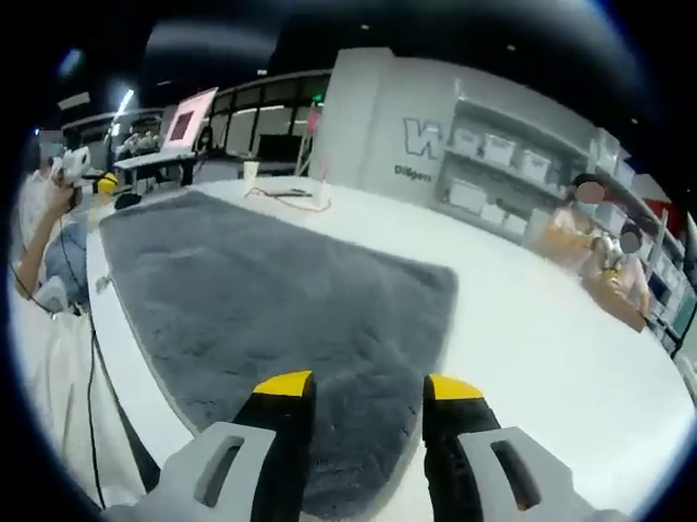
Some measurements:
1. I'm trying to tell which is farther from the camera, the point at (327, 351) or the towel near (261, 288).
the towel near (261, 288)
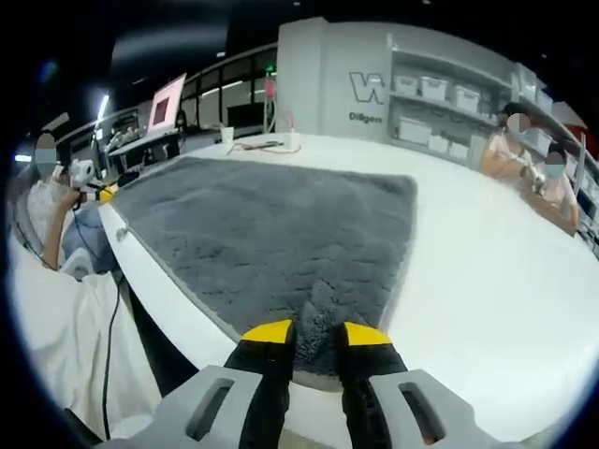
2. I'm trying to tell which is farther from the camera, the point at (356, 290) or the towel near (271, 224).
the towel near (271, 224)
